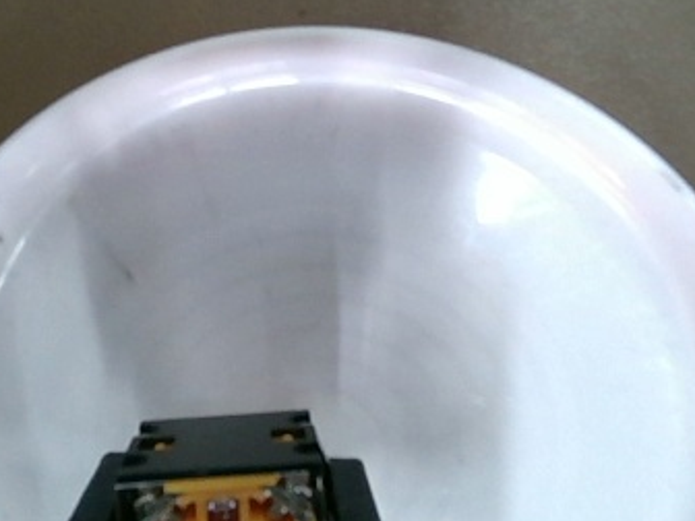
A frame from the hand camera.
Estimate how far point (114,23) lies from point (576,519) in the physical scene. ~5.6 inches.
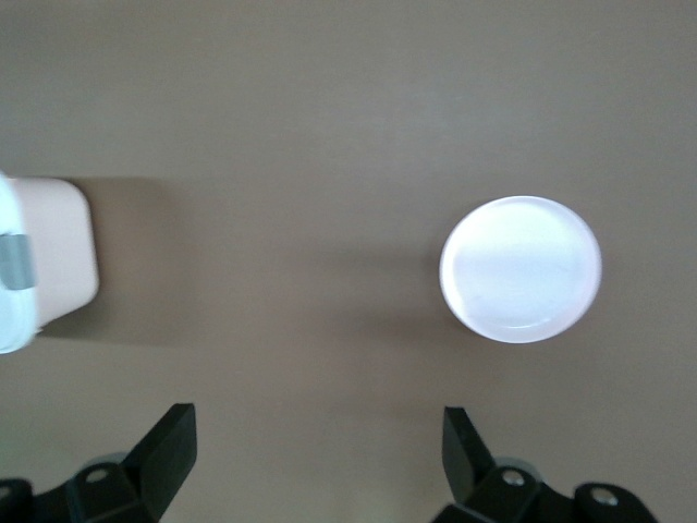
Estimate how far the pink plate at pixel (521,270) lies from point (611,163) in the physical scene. ~6.3 inches.
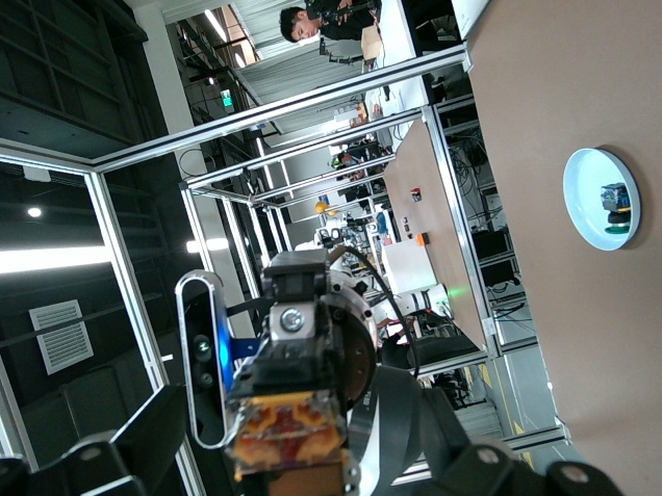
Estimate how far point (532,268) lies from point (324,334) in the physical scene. ~40.8 inches.
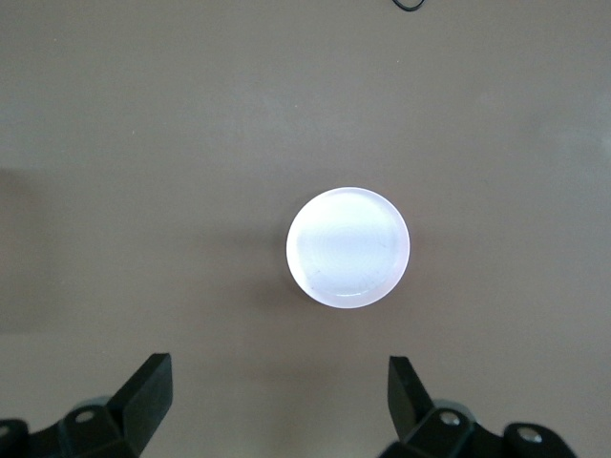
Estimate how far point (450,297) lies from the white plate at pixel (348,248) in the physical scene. ~7.2 inches.
